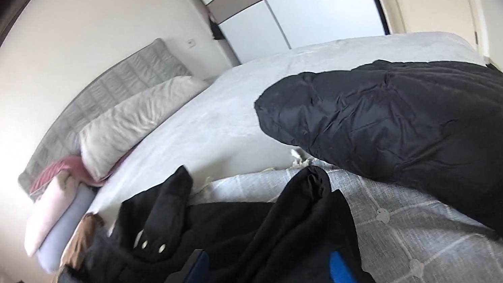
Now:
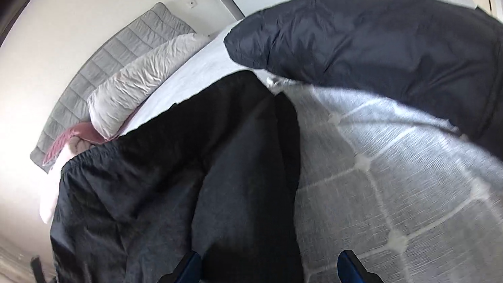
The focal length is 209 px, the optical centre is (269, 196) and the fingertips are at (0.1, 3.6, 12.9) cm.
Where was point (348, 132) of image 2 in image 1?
[402, 235]
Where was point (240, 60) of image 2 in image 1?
[276, 134]
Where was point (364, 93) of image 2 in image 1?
[418, 194]
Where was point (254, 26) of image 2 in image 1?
[300, 96]
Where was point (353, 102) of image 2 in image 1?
[406, 201]
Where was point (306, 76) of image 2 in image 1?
[358, 168]
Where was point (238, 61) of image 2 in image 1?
[272, 134]
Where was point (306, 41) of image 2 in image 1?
[374, 134]
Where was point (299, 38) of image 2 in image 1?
[365, 129]
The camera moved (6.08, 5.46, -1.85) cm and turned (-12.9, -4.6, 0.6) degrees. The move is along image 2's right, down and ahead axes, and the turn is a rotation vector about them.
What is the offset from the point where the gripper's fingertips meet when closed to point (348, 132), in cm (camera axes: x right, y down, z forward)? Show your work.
Same point in image 1: (402, 235)
Lens distortion: too large to triangulate
Depth by eye ≈ 16.6 cm
Right of the camera ≈ 6.8 cm
Down from the camera ≈ -5.6 cm
Offset = (right, down, depth) - fingertips = (6.8, -5.6, 16.6) - (0.1, 3.6, 12.9) = (6.7, -9.2, 3.7) cm
Between the fingers? no
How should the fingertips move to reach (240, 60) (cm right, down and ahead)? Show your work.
Same point in image 1: (276, 134)
Lens distortion: too large to triangulate
Depth by eye ≈ 23.0 cm
Right of the camera ≈ -3.8 cm
Down from the camera ≈ -18.0 cm
Offset = (right, down, depth) - fingertips = (-3.8, -18.0, 23.0) - (0.1, 3.6, 12.9) = (-3.9, -21.6, 10.1) cm
Between the fingers? no
